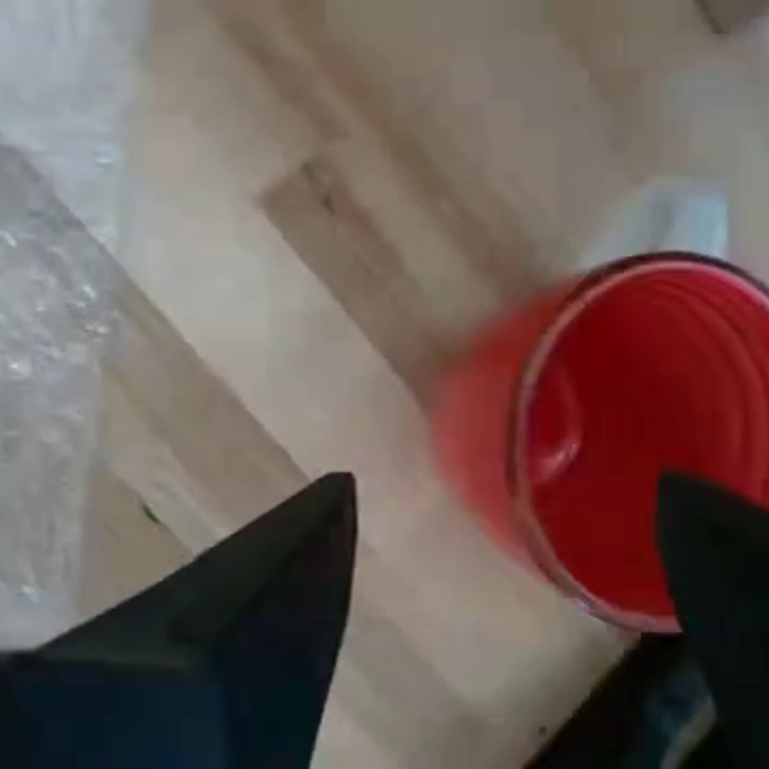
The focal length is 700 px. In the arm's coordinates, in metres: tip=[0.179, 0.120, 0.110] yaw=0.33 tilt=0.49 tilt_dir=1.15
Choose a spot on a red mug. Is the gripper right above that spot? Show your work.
Red mug: pixel (656, 436)
Where the gripper would land: (348, 438)
Offset right in the image ≈ 0.089 m
Offset up in the image ≈ 0.002 m
Image right, in the arm's axes = (cos(yaw), sin(yaw)) = (cos(0.33), sin(0.33)) = (0.946, 0.324)
Image up, in the arm's axes = (-sin(yaw), cos(yaw)) = (-0.324, 0.946)
Move = offset right * image right + offset up * image up = 0.089 * (0.946, 0.324) + 0.002 * (-0.324, 0.946) = (0.084, 0.031) m
New position = tip + move = (0.179, 0.120) + (0.084, 0.031) = (0.263, 0.151) m
Length of the move = sqrt(0.084^2 + 0.031^2) = 0.090 m
Lined up (within 0.02 m)? 0.090 >= 0.02, so no
